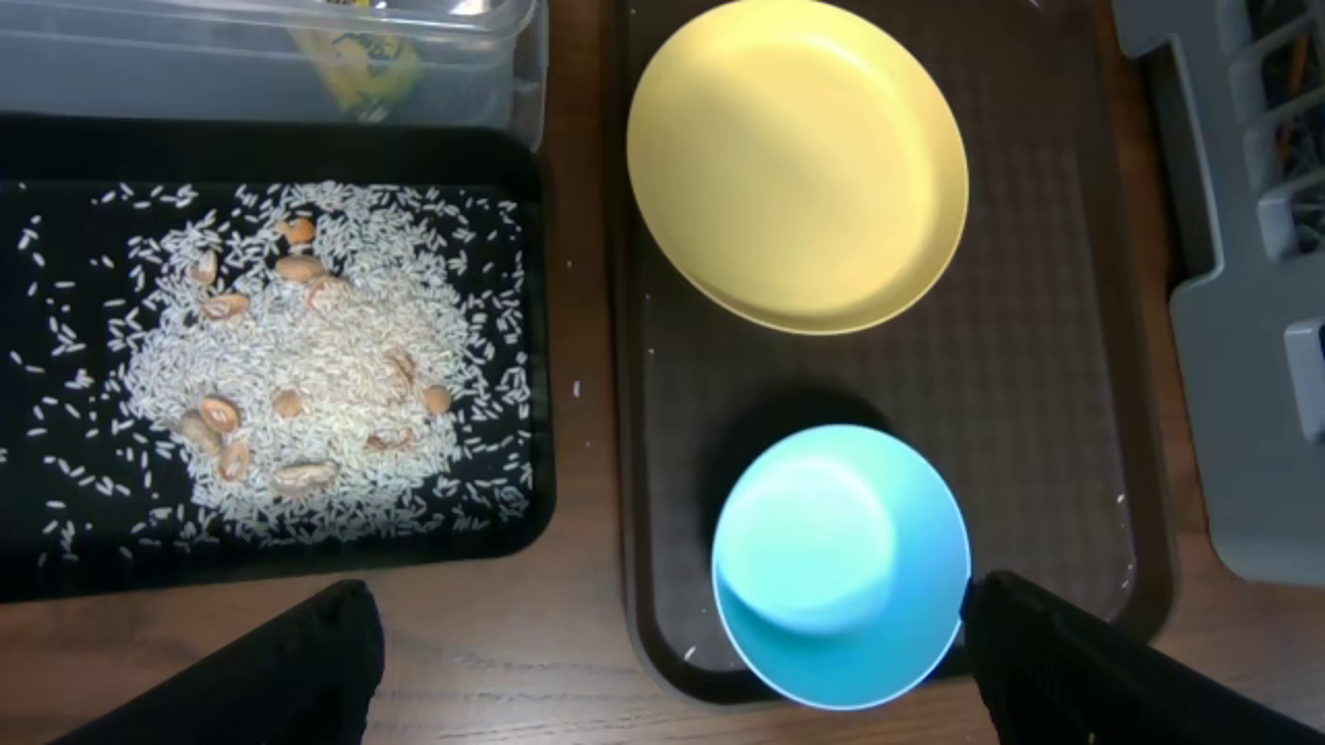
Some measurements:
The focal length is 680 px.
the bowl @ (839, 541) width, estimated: 0.115 metres
